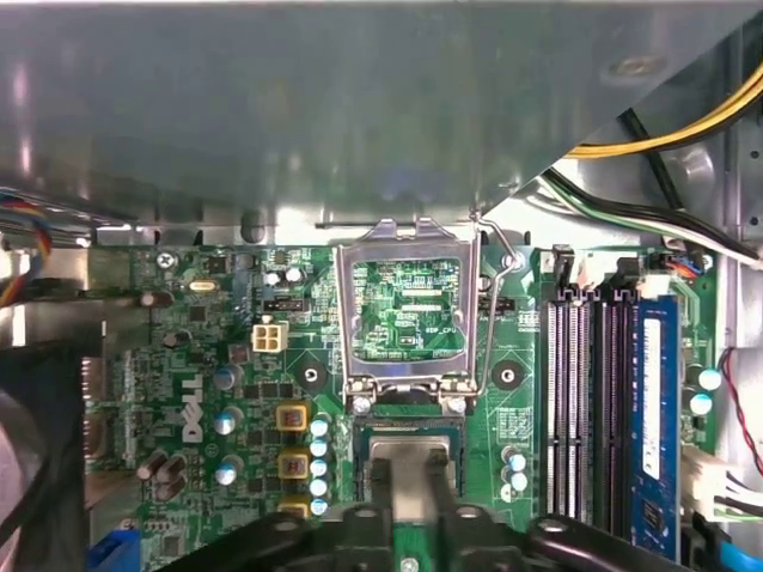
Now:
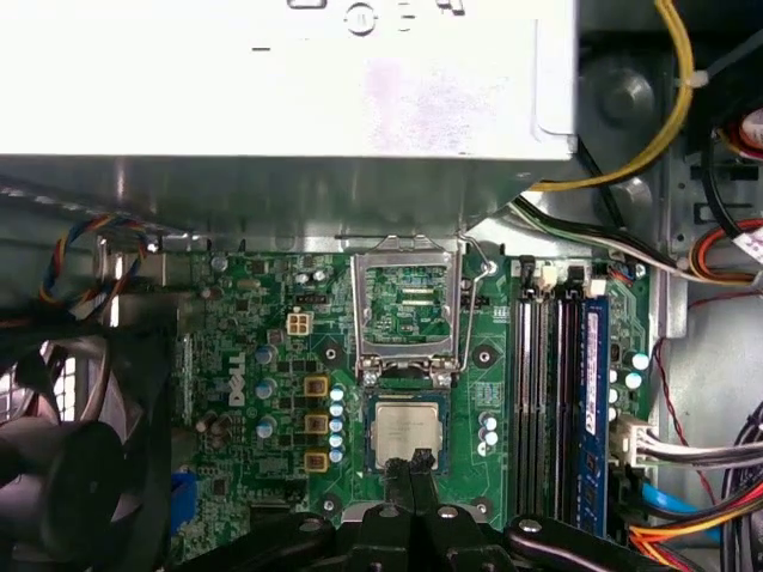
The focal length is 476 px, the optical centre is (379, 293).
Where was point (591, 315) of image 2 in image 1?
[649, 321]
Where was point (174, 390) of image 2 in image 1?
[111, 424]
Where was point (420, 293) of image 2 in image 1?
[424, 296]
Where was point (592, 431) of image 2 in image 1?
[654, 474]
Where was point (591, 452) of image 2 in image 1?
[652, 501]
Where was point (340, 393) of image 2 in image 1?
[323, 425]
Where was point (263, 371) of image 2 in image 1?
[226, 398]
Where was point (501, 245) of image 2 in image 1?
[526, 234]
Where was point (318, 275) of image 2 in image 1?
[293, 275]
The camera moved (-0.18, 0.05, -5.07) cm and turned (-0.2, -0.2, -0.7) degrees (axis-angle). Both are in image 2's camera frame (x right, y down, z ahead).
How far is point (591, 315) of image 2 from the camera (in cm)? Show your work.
In image 1: (649, 321)
Lens distortion: small
Corrected for the turn = (649, 321) rotated by (0.2, 0.2, 0.7) degrees = (651, 323)
Shift in x = 651 - 591 = 60 px
Pixels from centre = 651 - 379 = 272 px
Depth = (focal length · move right - pixels from centre · move ahead) / shift = (476 · (-0.18) - 272 · (-5.07)) / 60 = (-85.68 - (-1379.04)) / 60 = 1293.36 / 60 = 21.6 cm
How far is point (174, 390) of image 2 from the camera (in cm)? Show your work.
In image 1: (111, 424)
Lens distortion: small
Corrected for the turn = (111, 424) rotated by (0.2, 0.2, 0.7) degrees = (112, 419)
Shift in x = 112 - 174 = -62 px
Pixels from centre = 112 - 379 = -267 px
Depth = (focal length · move right - pixels from centre · move ahead) / shift = (476 · (-0.18) - (-267) · (-5.07)) / (-62) = (-85.68 - 1353.69) / (-62) = -1439.37 / (-62) = 23.2 cm
